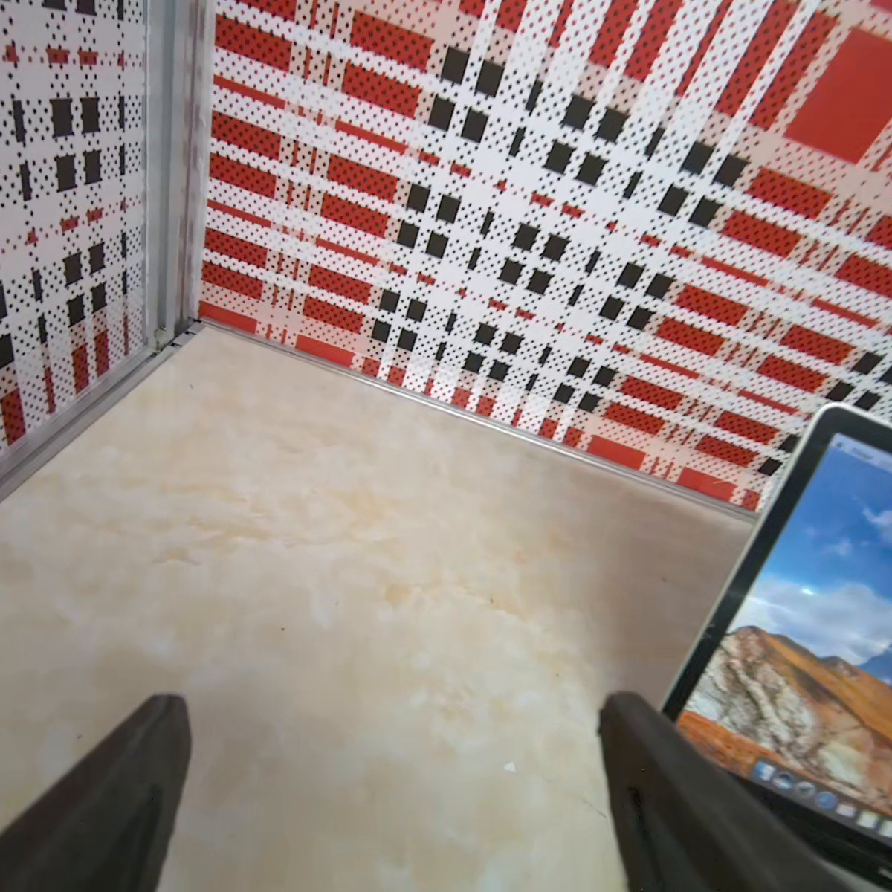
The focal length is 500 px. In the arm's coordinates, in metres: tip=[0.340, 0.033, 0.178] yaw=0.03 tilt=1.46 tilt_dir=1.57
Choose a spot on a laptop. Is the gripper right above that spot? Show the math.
Laptop: pixel (883, 689)
Spot straight below the gripper: below the image
Gap right in the image: about 0.281 m
Gap up in the image: about 0.095 m
Image right, in the arm's axes = (cos(yaw), sin(yaw)) = (cos(0.03), sin(0.03)) = (1.000, 0.030)
Image up, in the arm's axes = (-sin(yaw), cos(yaw)) = (-0.030, 1.000)
Move = gap right * image right + gap up * image up = 0.281 * (1.000, 0.030) + 0.095 * (-0.030, 1.000) = (0.278, 0.103) m
Target = tip + move = (0.340, 0.033) + (0.278, 0.103) = (0.618, 0.136) m
Length of the move = sqrt(0.278^2 + 0.103^2) = 0.296 m
Lined up (within 0.02 m)? 0.296 >= 0.02, so no
